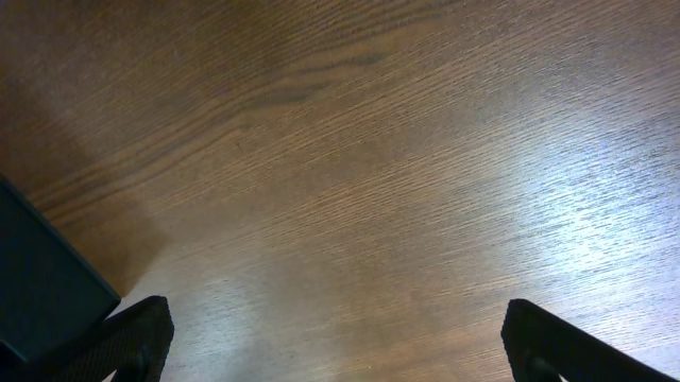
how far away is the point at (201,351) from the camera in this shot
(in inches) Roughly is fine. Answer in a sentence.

The estimated depth of the point at (201,351) from the camera is 14 inches.

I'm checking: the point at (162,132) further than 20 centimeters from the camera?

Yep

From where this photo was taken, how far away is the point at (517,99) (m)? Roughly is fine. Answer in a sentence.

The depth of the point at (517,99) is 0.21 meters.

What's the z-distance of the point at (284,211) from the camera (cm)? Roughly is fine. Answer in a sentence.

From where the picture was taken, the point at (284,211) is about 26 centimeters away.

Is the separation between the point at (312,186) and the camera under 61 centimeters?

Yep

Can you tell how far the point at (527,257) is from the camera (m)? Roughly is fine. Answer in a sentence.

The depth of the point at (527,257) is 0.25 meters.

